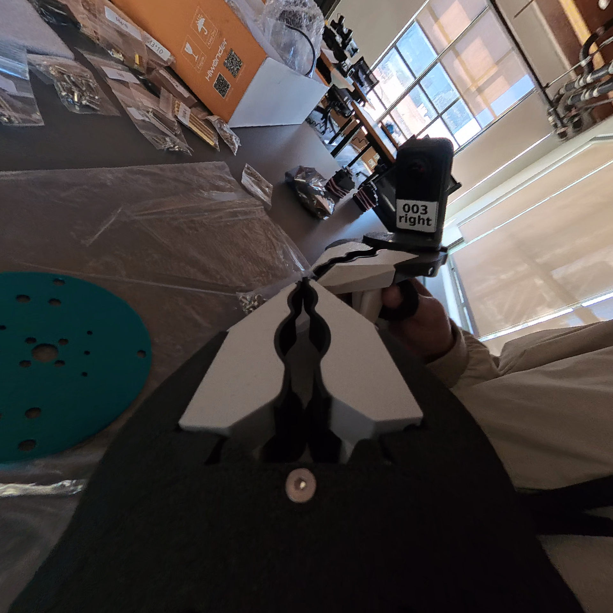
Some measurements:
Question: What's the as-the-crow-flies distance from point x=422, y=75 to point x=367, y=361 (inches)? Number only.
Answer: 261.2

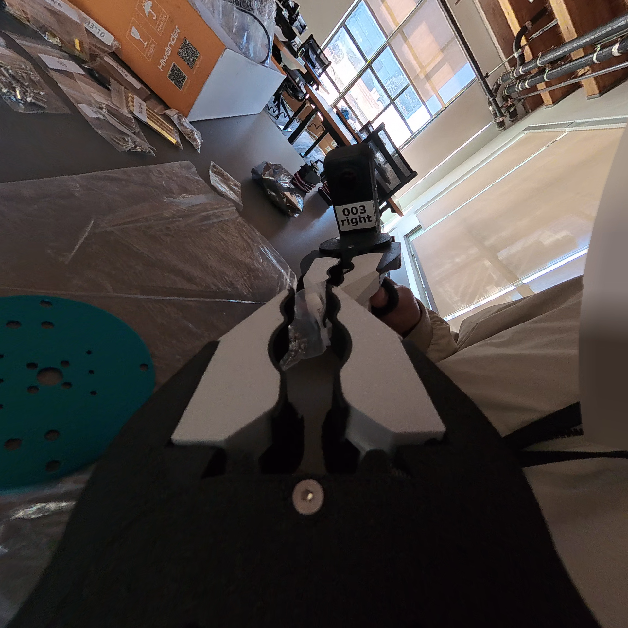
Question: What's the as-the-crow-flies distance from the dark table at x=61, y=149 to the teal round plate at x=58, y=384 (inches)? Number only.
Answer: 6.2

